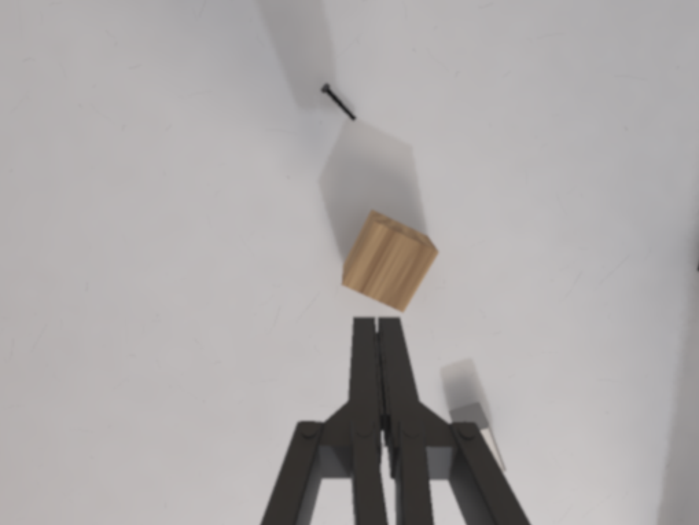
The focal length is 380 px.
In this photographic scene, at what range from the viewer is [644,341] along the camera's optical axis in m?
0.215

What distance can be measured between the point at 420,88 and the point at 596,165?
0.301 feet

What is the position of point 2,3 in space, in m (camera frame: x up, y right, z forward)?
(0.116, -0.156, 0.162)

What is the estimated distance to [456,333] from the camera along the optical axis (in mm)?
215

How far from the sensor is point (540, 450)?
0.241 m

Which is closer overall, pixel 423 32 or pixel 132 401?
pixel 423 32

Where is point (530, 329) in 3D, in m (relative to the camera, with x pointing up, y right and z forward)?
(-0.036, 0.098, 0.214)

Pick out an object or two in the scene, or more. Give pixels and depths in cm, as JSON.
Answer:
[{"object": "bolt", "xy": [337, 101], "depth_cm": 17.1}, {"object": "block", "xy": [387, 261], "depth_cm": 17.3}]

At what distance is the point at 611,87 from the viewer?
0.172 metres

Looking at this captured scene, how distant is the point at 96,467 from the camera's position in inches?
9.91

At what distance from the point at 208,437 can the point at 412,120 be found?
8.72 inches

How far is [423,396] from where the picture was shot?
0.752 ft

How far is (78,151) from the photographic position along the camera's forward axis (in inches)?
7.22

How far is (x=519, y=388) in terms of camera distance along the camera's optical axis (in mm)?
227

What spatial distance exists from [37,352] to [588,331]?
314 mm

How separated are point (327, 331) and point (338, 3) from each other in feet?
0.528
